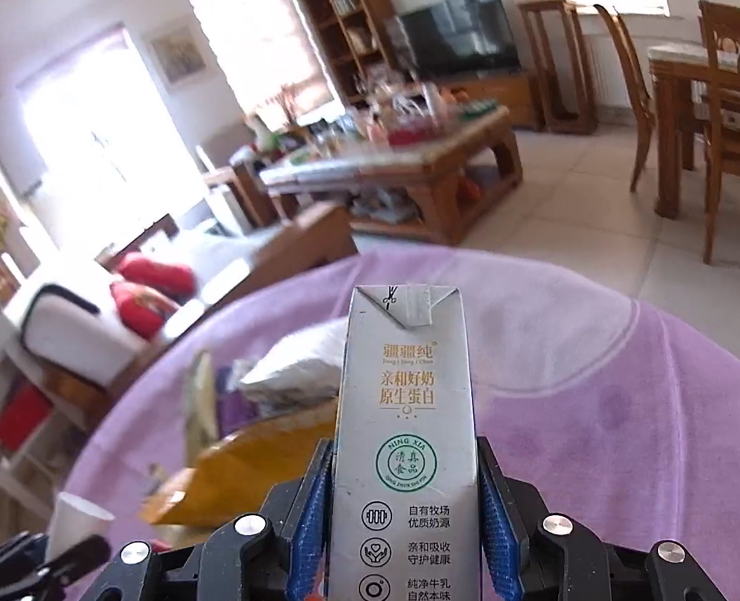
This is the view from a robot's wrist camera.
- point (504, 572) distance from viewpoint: 6.5 centimetres.
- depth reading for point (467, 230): 184.3 centimetres.
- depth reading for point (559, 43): 230.4 centimetres.
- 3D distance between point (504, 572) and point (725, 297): 155.3 centimetres.
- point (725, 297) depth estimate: 99.2 centimetres.
